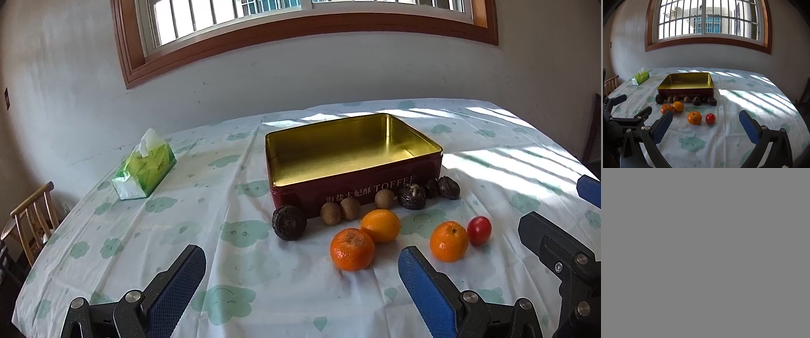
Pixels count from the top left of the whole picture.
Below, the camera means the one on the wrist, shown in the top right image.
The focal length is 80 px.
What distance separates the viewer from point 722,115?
24.5cm

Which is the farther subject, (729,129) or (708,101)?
(708,101)

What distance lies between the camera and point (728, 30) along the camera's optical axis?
0.75m

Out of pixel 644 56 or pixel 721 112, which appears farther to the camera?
pixel 644 56

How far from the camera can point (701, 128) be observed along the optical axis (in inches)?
7.98

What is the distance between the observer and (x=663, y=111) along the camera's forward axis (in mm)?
218

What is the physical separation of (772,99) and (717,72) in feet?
1.41

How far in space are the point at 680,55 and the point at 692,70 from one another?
0.30 metres

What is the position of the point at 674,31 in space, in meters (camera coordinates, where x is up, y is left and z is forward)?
(0.763, 0.423, 0.815)

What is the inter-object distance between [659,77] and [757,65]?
3.058 feet

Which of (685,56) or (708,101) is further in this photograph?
(685,56)

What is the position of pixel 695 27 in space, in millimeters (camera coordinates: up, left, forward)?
(743, 126, 778)

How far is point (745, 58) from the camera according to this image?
697 millimetres

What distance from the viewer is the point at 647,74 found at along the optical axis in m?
0.48

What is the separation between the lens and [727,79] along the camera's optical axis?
0.48m

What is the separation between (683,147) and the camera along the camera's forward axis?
147 mm

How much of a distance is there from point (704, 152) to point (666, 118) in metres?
0.13
